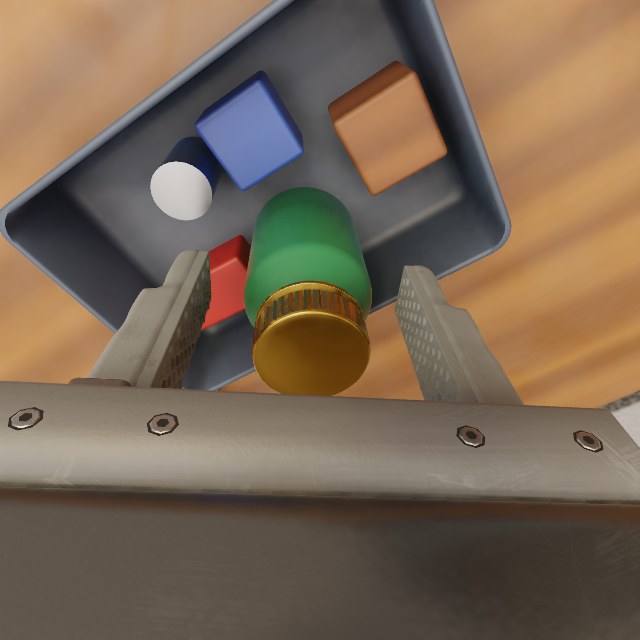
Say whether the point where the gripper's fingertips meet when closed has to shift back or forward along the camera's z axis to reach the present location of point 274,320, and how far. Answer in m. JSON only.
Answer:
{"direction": "back", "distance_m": 0.034}

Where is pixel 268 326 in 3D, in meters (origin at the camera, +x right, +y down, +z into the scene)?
(-0.015, 0.002, 0.129)

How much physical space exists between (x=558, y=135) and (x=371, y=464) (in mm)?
191

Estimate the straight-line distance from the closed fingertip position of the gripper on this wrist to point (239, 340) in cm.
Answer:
7.5

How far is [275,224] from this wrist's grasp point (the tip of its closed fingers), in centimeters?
2.6

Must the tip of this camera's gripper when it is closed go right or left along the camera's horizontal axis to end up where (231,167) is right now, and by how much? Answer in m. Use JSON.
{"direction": "left", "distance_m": 0.029}

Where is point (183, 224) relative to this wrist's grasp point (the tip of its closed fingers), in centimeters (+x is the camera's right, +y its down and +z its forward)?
(-5.9, -3.1, 4.3)

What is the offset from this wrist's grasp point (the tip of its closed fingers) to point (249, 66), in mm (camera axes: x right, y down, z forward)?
(-22, -84, 6)

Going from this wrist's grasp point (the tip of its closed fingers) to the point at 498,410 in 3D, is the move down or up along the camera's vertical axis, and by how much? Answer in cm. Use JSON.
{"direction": "down", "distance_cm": 3.1}

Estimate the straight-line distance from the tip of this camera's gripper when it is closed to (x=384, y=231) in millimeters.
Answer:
69

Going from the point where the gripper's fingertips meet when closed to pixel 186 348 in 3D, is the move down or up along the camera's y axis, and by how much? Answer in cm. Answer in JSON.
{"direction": "down", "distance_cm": 2.2}

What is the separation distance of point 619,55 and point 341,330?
0.540 feet

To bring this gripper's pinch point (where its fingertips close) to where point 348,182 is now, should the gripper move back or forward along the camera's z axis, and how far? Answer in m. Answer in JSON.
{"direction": "forward", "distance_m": 0.035}

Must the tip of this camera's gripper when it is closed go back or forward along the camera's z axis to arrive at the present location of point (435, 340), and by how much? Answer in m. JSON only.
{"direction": "back", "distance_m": 0.041}

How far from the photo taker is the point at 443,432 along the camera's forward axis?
0.074m

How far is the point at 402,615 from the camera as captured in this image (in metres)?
0.049

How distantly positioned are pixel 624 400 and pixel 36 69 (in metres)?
0.397

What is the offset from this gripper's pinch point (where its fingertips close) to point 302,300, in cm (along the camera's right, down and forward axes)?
(0.0, 0.8, -3.1)

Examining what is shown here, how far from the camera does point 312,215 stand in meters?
0.169

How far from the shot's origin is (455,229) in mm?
191
